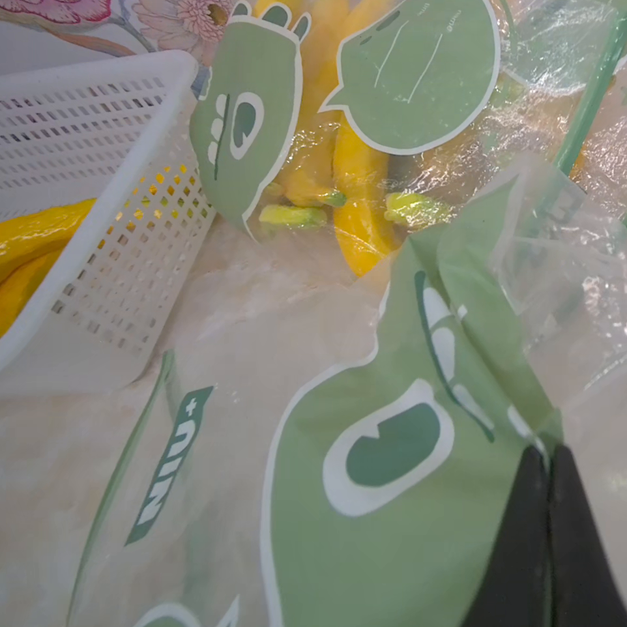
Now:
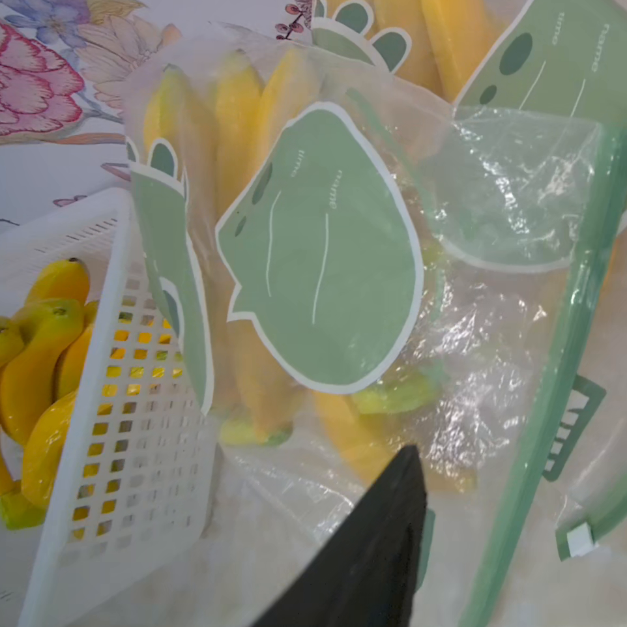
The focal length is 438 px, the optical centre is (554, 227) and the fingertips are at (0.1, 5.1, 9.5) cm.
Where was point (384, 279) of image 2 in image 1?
[472, 74]
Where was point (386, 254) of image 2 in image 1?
[479, 59]
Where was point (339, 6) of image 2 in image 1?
out of view
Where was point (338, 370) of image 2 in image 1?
[419, 135]
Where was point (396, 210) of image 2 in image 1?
[492, 35]
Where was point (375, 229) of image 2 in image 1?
[475, 44]
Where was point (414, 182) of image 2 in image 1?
[503, 27]
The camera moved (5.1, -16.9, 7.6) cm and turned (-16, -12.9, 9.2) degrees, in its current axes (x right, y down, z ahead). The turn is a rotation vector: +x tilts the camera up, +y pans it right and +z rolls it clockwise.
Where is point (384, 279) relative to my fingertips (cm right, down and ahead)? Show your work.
Match in image 1: (472, 74)
Lens distortion: small
With the camera's turn undone = (472, 74) rotated by (16, 12.9, -9.2) degrees = (530, -66)
Disparity in y = -66 − 279 = -345 px
Pixels from centre = -66 − 227 = -293 px
Depth = (focal length × move down − pixels from centre × move ahead) ÷ disparity = (438 × (-16.9) − (-293) × 7.6) ÷ (-345) = (-7402.2 − (-2226.8)) ÷ (-345) = -5175.4 ÷ (-345) = 15.0 cm
Right of the camera ≈ -5.8 cm
Down from the camera ≈ 1.6 cm
From the fingertips = (right, down, depth) − fingertips = (-5.8, 1.6, 15.0) − (0.1, 5.1, 9.5) = (-5.9, -3.5, 5.5) cm
Between the fingers? no
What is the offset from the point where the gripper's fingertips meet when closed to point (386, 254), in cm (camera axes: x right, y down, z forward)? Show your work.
Match in image 1: (479, 59)
Lens distortion: small
With the camera's turn undone = (479, 59) rotated by (16, 12.9, -9.2) degrees = (534, -88)
Disparity in y = -88 − 254 = -342 px
Pixels from centre = -88 − 227 = -315 px
Depth = (focal length × move down − pixels from centre × move ahead) ÷ disparity = (438 × (-16.9) − (-315) × 7.6) ÷ (-342) = (-7402.2 − (-2394)) ÷ (-342) = -5008.2 ÷ (-342) = 14.6 cm
Right of the camera = (x − centre x) × depth ÷ focal length = (386 − 554) × 14.6 ÷ 438 = -5.6 cm
Down from the camera = (y − centre y) × depth ÷ focal length = (254 − 227) × 14.6 ÷ 438 = 0.9 cm
From the fingertips = (right, down, depth) − fingertips = (-5.6, 0.9, 14.6) − (0.1, 5.1, 9.5) = (-5.7, -4.2, 5.1) cm
Between the fingers? no
